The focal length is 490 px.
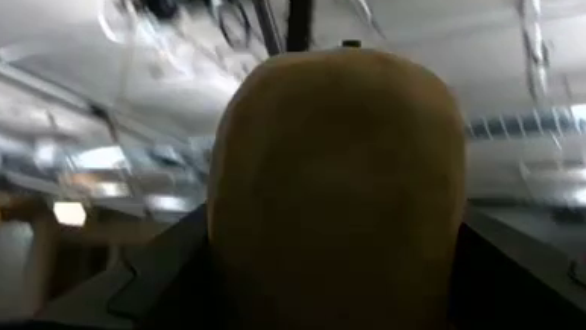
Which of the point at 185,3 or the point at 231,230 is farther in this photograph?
the point at 185,3

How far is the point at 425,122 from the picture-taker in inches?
3.22

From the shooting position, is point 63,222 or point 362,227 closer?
point 362,227

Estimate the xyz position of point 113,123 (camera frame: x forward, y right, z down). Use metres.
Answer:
(4.196, -1.565, -0.357)

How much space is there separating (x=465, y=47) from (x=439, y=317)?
3.986 metres

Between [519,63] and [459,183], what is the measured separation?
425.4 cm

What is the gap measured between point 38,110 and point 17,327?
4.442 m

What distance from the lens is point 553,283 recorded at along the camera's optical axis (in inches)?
2.59

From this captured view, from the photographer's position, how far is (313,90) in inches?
3.19

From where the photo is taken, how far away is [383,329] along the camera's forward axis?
0.084m

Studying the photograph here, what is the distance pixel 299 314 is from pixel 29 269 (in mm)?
5400

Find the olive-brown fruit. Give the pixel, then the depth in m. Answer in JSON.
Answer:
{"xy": [337, 222], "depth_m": 0.081}

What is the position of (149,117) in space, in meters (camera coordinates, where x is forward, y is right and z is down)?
(4.229, -1.256, -0.412)

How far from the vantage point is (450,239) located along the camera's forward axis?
8.5 cm

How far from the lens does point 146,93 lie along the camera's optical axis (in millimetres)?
3943

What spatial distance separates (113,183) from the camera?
482.5cm

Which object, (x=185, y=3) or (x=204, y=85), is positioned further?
(x=204, y=85)

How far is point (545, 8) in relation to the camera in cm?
325.8
